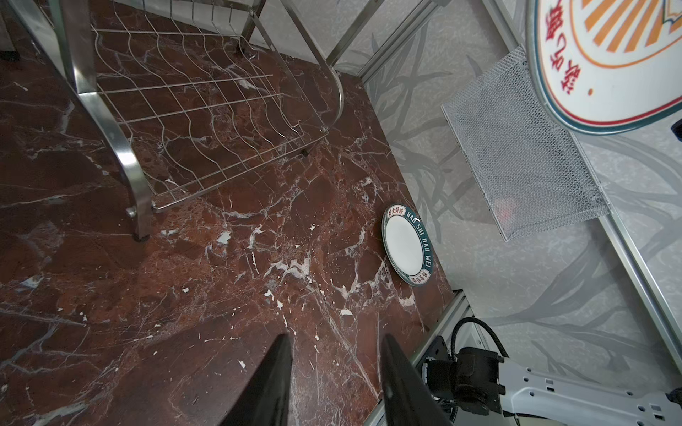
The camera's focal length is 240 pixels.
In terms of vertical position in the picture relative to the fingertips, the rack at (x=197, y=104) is further up.
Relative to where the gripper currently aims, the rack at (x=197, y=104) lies 23 cm left and 6 cm up.
